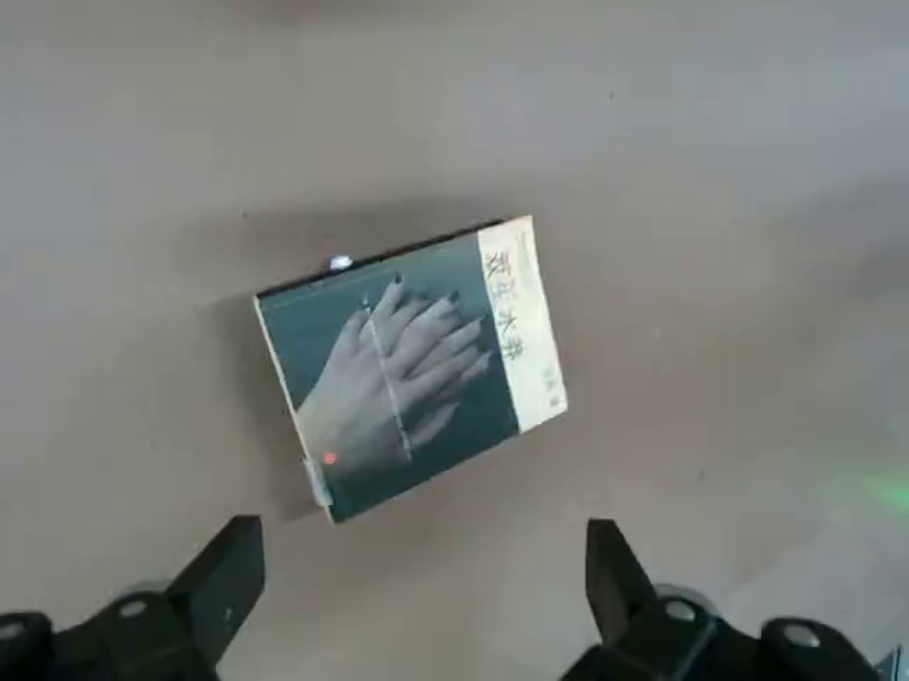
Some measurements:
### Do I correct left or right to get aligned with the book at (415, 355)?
Left.

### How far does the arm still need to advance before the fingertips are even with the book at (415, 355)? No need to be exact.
24 centimeters.

